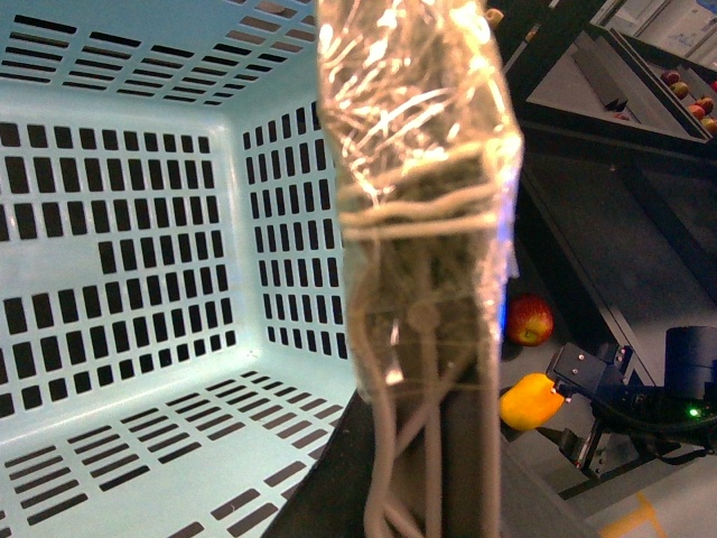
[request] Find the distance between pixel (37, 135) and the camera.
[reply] 26.5 centimetres.
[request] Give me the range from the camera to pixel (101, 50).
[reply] The camera is 22.8 centimetres from pixel (101, 50).
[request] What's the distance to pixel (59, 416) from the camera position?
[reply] Looks like 28.3 centimetres.
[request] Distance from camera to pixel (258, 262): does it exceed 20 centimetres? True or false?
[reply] True.
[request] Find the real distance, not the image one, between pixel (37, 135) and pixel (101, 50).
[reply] Just about 7.7 centimetres.
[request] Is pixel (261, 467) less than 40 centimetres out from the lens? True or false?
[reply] True.
